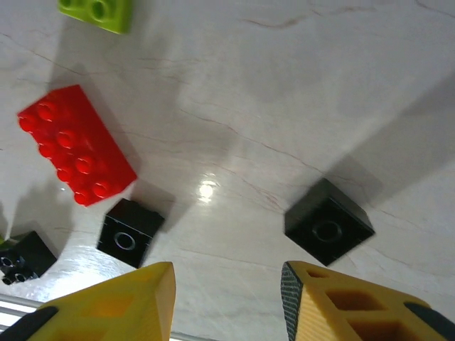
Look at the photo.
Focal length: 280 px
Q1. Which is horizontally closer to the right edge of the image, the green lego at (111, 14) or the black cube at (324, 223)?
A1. The black cube.

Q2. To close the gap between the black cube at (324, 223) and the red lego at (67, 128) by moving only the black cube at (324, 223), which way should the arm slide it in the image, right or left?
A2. Left.

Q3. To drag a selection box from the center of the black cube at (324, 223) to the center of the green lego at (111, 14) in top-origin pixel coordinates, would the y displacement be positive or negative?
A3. Negative.

